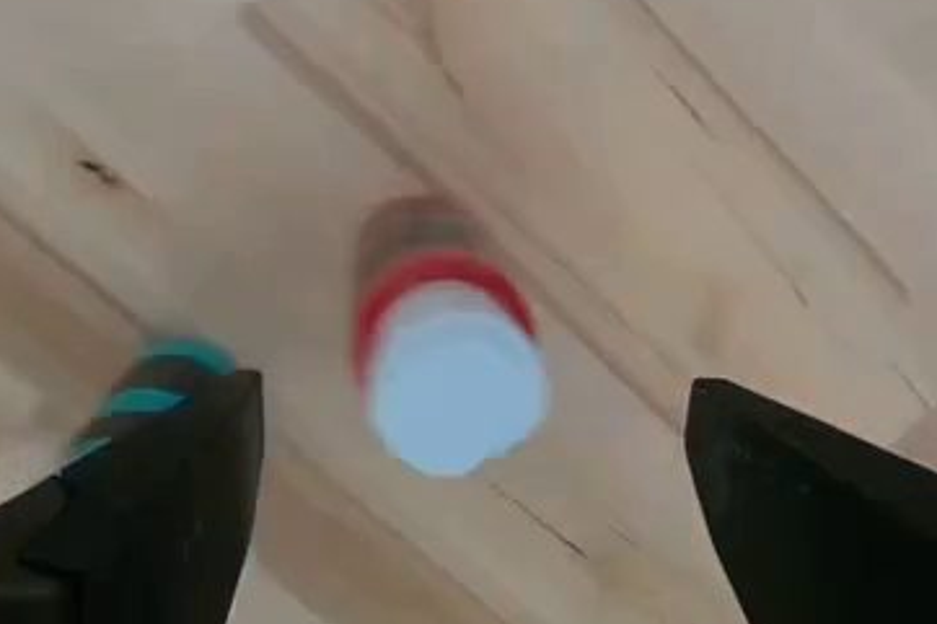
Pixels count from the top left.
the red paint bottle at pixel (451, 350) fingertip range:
0.6 inches
